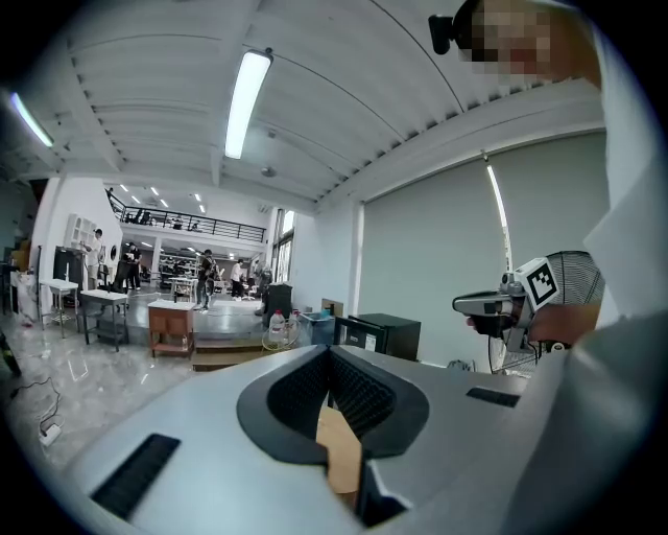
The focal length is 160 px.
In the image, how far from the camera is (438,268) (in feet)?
4.643

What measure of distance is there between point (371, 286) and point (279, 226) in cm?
590.6

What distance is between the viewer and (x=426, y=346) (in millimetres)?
1405

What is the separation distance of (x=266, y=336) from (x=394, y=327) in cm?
237.5

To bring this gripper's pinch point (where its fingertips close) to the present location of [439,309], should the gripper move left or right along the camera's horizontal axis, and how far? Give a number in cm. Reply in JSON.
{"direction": "right", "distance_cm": 105.8}

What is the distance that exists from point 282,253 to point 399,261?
4795 mm

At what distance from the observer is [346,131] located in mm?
1388

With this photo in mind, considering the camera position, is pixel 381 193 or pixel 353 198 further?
pixel 353 198

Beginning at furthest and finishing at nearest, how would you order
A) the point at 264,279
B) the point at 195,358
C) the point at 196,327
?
the point at 264,279 → the point at 196,327 → the point at 195,358

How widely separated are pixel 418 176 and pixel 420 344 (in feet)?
6.233

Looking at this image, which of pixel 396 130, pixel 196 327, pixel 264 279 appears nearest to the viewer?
pixel 396 130

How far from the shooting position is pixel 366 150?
1.662m

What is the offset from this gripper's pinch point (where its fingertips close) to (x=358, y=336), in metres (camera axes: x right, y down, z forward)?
(0.152, 0.361, 0.793)

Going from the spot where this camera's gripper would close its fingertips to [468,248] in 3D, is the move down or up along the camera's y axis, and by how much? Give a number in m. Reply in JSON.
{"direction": "up", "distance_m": 0.241}

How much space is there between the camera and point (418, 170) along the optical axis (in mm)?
1534

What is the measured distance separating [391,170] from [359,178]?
0.515 meters

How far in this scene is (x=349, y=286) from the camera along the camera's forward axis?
2.183 metres

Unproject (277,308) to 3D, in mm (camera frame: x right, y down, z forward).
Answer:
(-1085, 799, 2982)

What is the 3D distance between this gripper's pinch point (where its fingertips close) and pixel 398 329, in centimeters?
86.1

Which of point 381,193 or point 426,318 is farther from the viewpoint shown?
point 381,193

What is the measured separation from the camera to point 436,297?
1.403 meters

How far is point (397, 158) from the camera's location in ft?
4.994

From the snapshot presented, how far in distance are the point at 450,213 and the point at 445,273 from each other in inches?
23.98

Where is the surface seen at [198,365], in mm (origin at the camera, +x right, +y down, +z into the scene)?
(-1653, 1204, 1427)

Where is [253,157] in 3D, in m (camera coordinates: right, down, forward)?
(-1.085, -1.534, 1.779)

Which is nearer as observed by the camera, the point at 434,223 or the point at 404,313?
the point at 434,223

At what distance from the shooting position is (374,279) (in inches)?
82.00
